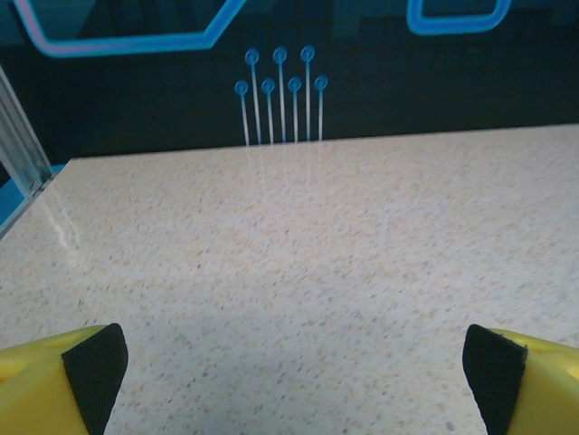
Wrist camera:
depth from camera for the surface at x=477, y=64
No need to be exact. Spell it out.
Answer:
Four hundred ninety millimetres.
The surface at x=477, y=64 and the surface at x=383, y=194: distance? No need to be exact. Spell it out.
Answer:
Two hundred fifty-two millimetres.
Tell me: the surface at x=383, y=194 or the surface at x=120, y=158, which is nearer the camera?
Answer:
The surface at x=383, y=194.
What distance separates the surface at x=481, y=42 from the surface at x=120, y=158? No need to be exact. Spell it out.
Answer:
Five hundred thirty-five millimetres.
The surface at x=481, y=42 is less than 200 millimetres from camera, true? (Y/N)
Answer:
N.
